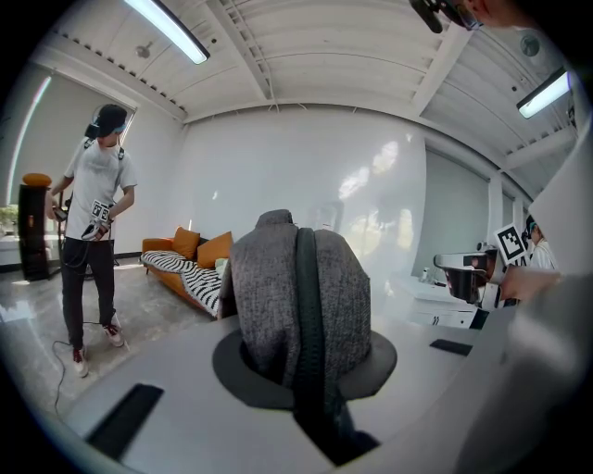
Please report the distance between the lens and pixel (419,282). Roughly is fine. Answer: 1.1m
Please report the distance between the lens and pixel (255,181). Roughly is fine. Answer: 1.6m
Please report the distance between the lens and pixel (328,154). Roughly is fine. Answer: 1.4m
